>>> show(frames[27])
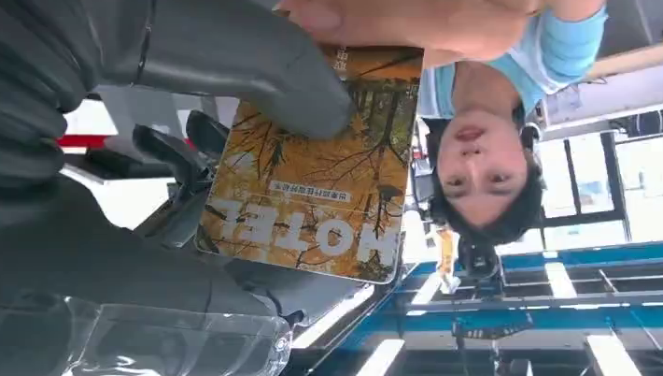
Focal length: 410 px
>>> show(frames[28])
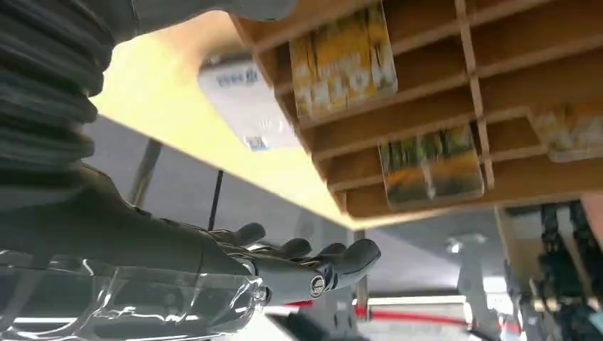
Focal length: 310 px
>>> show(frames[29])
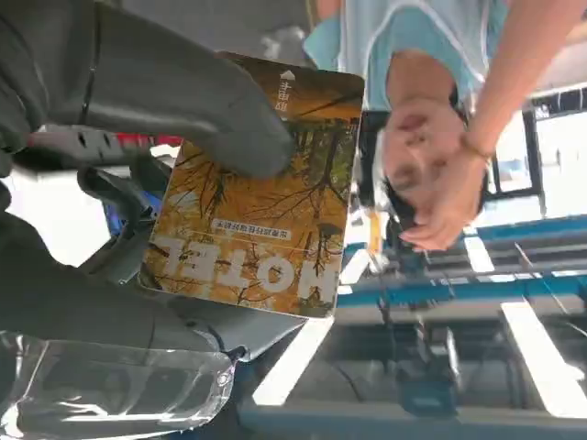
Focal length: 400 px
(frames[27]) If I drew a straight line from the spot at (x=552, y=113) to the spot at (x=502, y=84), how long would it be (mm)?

around 2131 millimetres

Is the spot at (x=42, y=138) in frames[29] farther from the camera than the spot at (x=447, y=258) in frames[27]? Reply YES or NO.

NO

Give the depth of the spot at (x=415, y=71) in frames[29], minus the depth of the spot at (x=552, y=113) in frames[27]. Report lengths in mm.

-1820 millimetres

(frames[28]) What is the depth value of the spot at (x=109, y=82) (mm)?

around 308 millimetres

